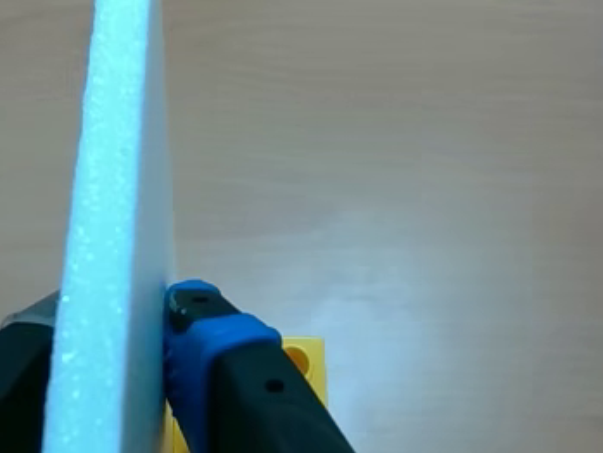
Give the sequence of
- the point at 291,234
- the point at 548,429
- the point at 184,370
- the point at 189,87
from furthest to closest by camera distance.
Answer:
the point at 189,87 > the point at 291,234 > the point at 548,429 > the point at 184,370

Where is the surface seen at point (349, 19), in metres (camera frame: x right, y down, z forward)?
(0.022, -0.098, 0.338)

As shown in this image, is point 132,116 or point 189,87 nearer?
point 132,116

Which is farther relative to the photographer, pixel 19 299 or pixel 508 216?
pixel 508 216

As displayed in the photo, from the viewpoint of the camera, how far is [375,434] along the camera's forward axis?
219 millimetres

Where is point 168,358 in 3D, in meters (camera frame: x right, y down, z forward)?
(-0.022, 0.022, 0.109)

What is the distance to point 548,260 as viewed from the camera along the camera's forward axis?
272mm

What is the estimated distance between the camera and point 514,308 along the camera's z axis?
0.26 metres

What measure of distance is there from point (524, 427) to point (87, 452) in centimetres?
19.7

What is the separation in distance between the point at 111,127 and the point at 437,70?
0.862ft

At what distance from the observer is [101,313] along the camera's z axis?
0.07 m

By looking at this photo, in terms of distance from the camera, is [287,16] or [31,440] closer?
[31,440]

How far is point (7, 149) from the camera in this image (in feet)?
0.88

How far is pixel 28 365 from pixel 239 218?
175mm

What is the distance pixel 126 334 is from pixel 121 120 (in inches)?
1.10

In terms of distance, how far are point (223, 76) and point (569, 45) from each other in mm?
166

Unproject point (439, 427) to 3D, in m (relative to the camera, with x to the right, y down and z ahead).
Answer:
(0.045, 0.066, 0.224)

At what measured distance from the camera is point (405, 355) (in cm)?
23.7

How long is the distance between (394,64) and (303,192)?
3.41 inches

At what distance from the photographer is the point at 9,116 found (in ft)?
0.91

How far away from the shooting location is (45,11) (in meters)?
0.32

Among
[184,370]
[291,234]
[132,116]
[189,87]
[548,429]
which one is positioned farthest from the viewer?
[189,87]

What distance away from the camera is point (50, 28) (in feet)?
1.02
